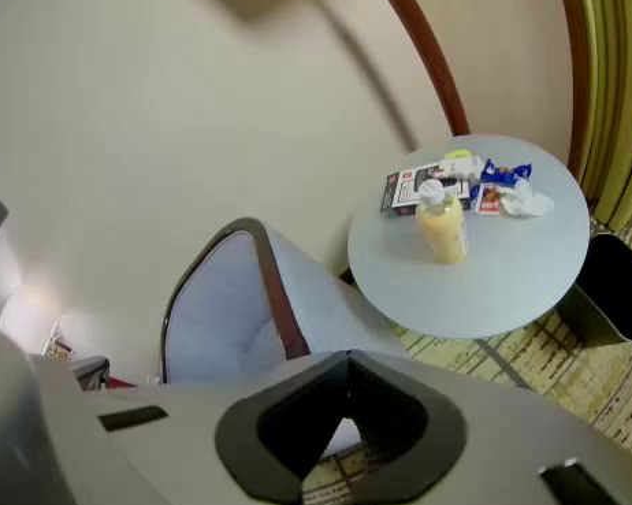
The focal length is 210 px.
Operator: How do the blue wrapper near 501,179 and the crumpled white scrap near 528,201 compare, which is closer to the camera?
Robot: the crumpled white scrap
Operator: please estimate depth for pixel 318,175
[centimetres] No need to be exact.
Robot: ~81 centimetres
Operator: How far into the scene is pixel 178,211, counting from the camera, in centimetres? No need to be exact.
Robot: ~66 centimetres
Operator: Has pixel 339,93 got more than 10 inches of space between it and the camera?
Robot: yep
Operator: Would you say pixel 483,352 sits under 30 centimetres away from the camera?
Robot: nope
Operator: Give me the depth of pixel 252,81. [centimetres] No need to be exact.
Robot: ~56 centimetres
